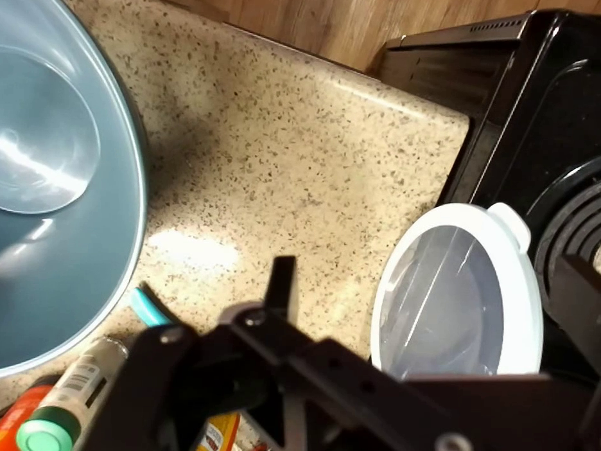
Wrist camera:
how much farther is the round lid at [440, 304] compared to pixel [313, 441]
[A] 0.242 metres
[B] 0.088 metres
[C] 0.146 metres
[D] 0.053 metres
-> [A] 0.242 metres
Tell me whether pixel [318, 117] is closer to the camera than pixel [467, 220].
[A] Yes
[B] No
-> [B] No
Need the farther of the large blue-grey bowl at [118, 209] and pixel [309, 438] from the camera.
[A] the large blue-grey bowl at [118, 209]
[B] pixel [309, 438]
-> [A] the large blue-grey bowl at [118, 209]
farther from camera: pixel [374, 295] or pixel [365, 379]?
[A] pixel [374, 295]
[B] pixel [365, 379]
-> [A] pixel [374, 295]
Pixel [313, 441] is how far from the round lid at [440, 304]?
[A] 0.262 metres
[B] 0.162 metres
-> [A] 0.262 metres
What is the depth value of pixel [497, 223]?
[A] 0.136 metres
[B] 0.304 metres
[C] 0.203 metres
[D] 0.091 metres
-> [B] 0.304 metres
Roughly how far is pixel [309, 438] from the large blue-grey bowl at [118, 209] in the actual scene?
[A] 0.292 metres
[B] 0.203 metres
-> [A] 0.292 metres
